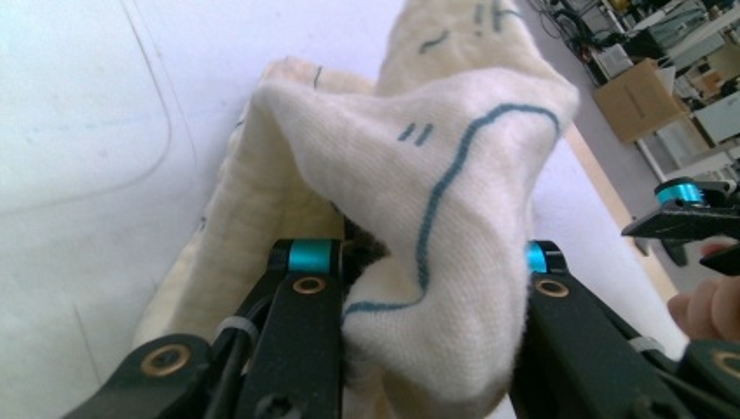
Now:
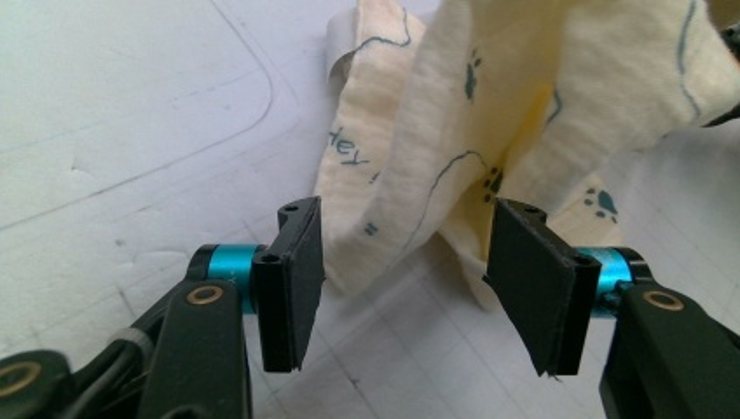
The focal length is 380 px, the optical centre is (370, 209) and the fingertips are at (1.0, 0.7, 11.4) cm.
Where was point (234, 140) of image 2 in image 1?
[99, 198]
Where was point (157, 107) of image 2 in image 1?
[5, 136]
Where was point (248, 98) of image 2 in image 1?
[135, 147]
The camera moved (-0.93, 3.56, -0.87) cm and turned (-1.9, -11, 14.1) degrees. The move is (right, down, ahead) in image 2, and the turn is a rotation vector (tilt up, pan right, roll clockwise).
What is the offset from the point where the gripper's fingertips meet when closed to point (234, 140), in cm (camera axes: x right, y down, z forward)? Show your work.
In image 1: (99, 198)
Lens distortion: small
Corrected for the turn = (99, 198) rotated by (1.9, 11, -14.1) degrees = (200, 238)
Disparity in y = 238 - 140 = 98 px
Pixels from centre = 238 - 209 = 29 px
Depth = (focal length · move down - pixels from centre · move ahead) / disparity = (380 · 3.56 - 29 · (-0.87)) / 98 = (1352.8 - (-25.23)) / 98 = 1378.03 / 98 = 14.1 cm
Right of the camera = (x - centre x) · depth / focal length = (234 - 370) · 14.1 / 380 = -5.0 cm
Down from the camera = (y - centre y) · depth / focal length = (140 - 209) · 14.1 / 380 = -2.6 cm
From the fingertips = (right, down, depth) - fingertips = (-5.0, -2.6, 14.1) - (1.0, 0.7, 11.4) = (-6.0, -3.3, 2.7) cm
Is that point where the fingertips would close? no
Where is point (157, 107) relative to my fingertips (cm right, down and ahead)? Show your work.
In image 1: (5, 136)
Lens distortion: small
Corrected for the turn = (5, 136) rotated by (1.9, 11, -14.1) degrees = (117, 205)
Disparity in y = 205 - 107 = 98 px
Pixels from centre = 205 - 209 = -4 px
Depth = (focal length · move down - pixels from centre · move ahead) / disparity = (380 · 3.56 - (-4) · (-0.87)) / 98 = (1352.8 - 3.48) / 98 = 1349.32 / 98 = 13.8 cm
Right of the camera = (x - centre x) · depth / focal length = (157 - 370) · 13.8 / 380 = -7.7 cm
Down from the camera = (y - centre y) · depth / focal length = (107 - 209) · 13.8 / 380 = -3.7 cm
From the fingertips = (right, down, depth) - fingertips = (-7.7, -3.7, 13.8) - (1.0, 0.7, 11.4) = (-8.7, -4.4, 2.4) cm
Is that point where the fingertips would close? no
